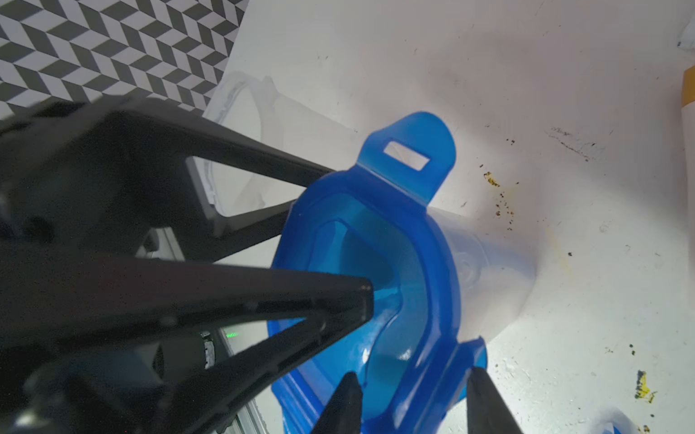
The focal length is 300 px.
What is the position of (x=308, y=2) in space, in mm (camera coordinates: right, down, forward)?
(-45, -247, 384)

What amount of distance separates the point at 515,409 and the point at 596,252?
10.9 cm

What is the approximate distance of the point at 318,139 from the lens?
1.130ft

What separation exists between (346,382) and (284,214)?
0.081 m

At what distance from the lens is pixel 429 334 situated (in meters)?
0.085

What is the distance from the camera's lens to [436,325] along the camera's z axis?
85 millimetres

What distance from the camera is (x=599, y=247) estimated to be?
160 millimetres

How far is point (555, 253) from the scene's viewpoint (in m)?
0.176

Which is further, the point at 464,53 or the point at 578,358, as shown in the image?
the point at 464,53

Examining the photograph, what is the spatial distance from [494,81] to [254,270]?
21.6 centimetres

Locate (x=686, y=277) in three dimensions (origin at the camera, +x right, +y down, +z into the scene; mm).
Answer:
(178, 30, 132)

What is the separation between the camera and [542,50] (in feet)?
0.628

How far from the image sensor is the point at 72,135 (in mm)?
99

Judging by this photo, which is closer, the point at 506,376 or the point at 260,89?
the point at 506,376

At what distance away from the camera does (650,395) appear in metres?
0.139

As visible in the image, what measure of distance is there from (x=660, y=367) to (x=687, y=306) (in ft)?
0.111

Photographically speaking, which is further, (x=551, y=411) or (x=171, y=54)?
(x=171, y=54)
